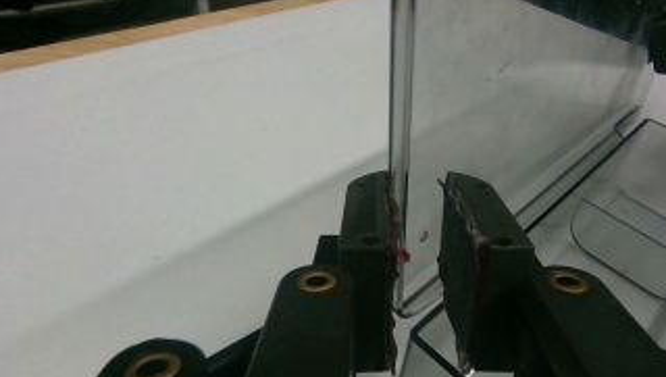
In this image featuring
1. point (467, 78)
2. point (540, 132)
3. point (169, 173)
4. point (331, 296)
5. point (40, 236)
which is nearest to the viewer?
point (331, 296)

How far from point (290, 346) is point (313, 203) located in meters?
0.162

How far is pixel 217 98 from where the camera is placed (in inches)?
11.26

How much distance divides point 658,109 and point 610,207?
0.147 meters

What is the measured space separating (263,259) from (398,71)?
4.92 inches

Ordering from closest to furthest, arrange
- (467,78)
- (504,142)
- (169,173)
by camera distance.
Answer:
(467,78) → (504,142) → (169,173)

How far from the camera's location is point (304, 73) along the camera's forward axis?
12.49 inches

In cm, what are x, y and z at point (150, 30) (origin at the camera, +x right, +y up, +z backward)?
(-14.1, 12.3, -36.8)

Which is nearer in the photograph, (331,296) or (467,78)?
(331,296)

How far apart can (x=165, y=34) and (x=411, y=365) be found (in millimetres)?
329

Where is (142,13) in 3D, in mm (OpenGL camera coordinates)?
(-728, 672, -1820)

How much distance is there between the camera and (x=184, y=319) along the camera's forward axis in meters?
0.170

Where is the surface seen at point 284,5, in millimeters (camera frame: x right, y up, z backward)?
(-45, 171, -430)

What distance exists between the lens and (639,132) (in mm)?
208

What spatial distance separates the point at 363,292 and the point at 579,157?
16.4 centimetres

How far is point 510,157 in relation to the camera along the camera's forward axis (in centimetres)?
15.2

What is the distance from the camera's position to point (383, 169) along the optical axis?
9.57 inches

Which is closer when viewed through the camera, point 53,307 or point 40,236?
point 53,307

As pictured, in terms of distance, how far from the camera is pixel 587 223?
8.42 inches

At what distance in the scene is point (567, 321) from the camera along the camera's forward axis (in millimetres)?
59

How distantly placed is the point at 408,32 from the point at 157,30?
0.334m

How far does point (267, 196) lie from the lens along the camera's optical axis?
0.222m

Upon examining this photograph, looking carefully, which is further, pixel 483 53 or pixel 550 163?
pixel 550 163
